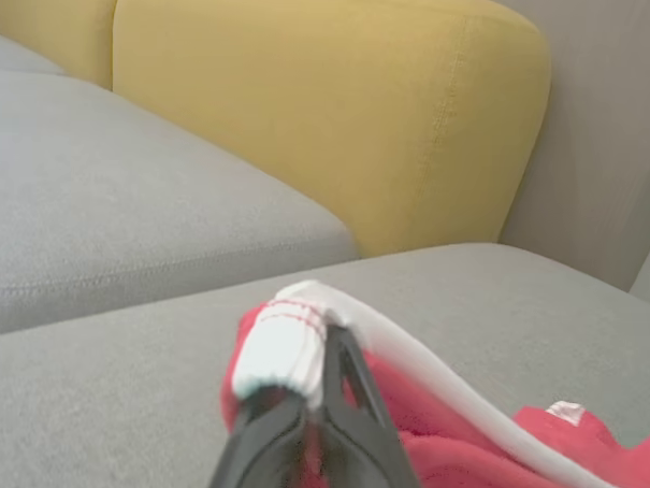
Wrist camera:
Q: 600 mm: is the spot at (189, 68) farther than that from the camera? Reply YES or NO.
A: YES.
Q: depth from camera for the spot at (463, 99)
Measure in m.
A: Looks like 0.773 m.
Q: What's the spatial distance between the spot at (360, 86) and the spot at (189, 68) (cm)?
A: That's roughly 53.1 cm.
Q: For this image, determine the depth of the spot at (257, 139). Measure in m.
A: It's roughly 1.052 m from the lens.
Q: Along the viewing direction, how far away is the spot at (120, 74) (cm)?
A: Estimated at 149.6 cm.
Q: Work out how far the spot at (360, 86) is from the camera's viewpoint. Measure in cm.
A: 85.4 cm from the camera.
